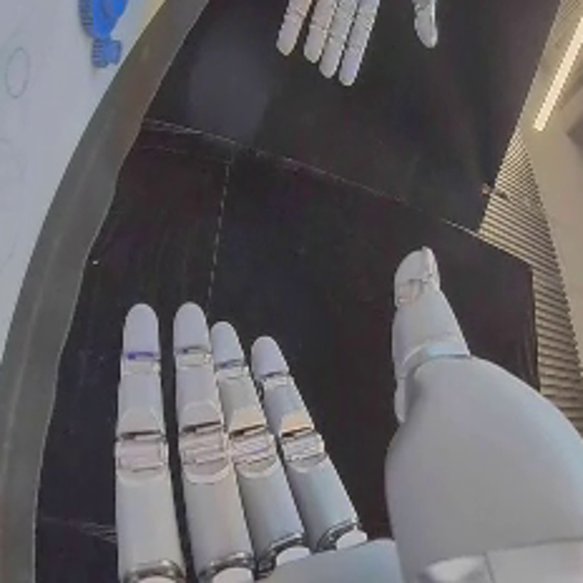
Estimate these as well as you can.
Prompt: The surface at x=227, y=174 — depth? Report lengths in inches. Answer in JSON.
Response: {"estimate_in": 36.4}

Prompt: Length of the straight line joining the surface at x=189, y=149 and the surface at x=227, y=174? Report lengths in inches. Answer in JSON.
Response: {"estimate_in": 4.9}

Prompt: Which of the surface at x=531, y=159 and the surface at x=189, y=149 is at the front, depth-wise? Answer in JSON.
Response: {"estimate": "surface at x=189, y=149"}

